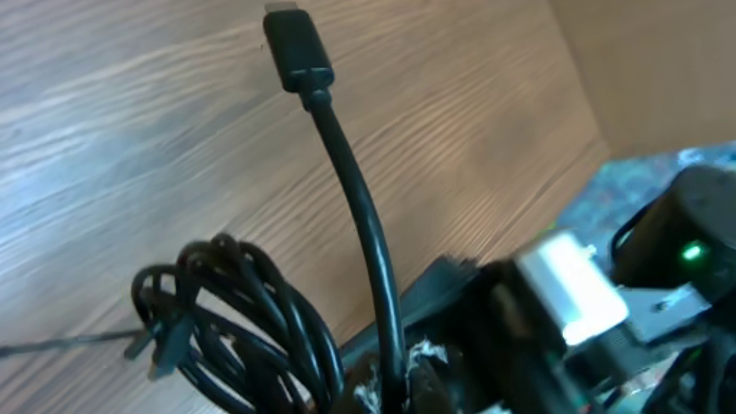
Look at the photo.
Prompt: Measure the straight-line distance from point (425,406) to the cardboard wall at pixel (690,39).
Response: Best guess: 77.8 centimetres.

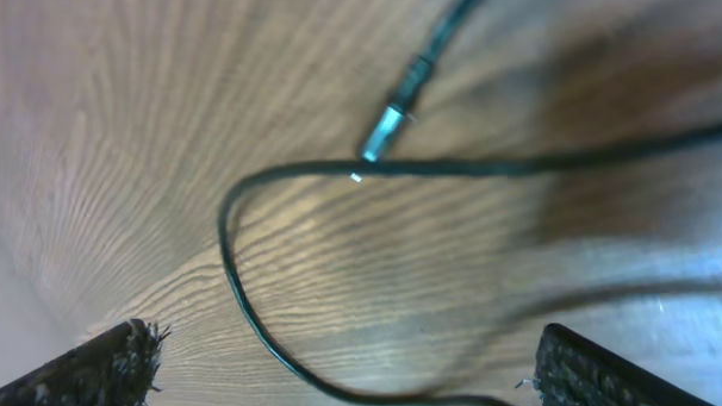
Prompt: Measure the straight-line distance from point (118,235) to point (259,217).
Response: Best guess: 16.4 centimetres.

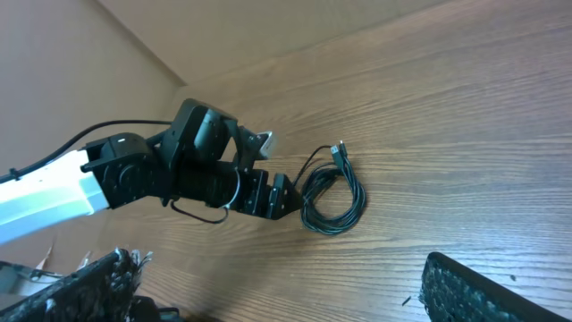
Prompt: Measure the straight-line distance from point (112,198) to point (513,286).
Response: Best guess: 47.3 centimetres.

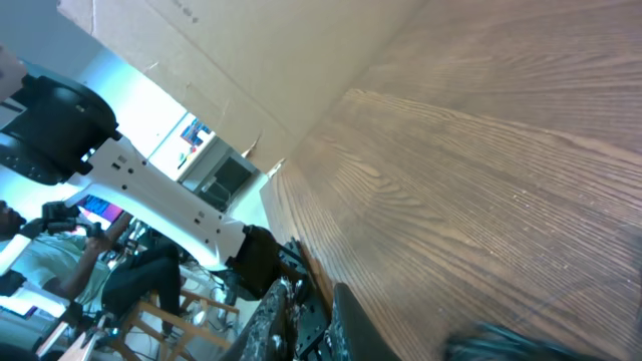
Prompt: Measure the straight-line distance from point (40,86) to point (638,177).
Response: Best guess: 57.1 centimetres.

